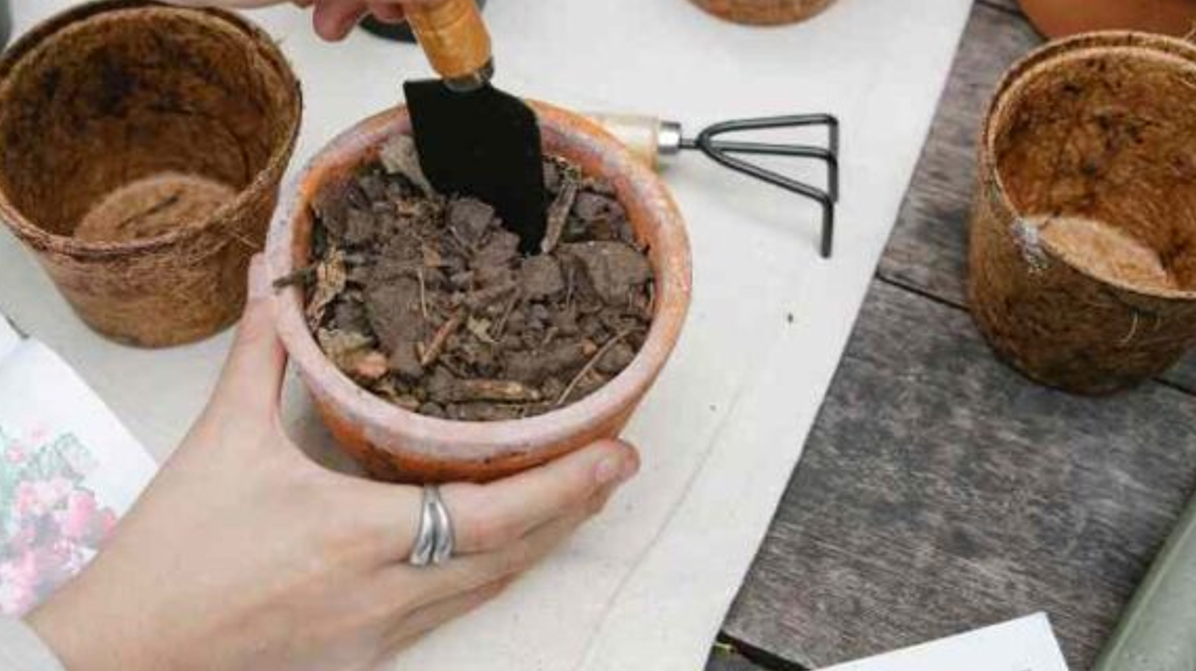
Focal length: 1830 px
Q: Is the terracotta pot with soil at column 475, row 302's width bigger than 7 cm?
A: Yes.
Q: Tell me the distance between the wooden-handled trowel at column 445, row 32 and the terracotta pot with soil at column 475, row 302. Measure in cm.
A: Approximately 8.8 cm.
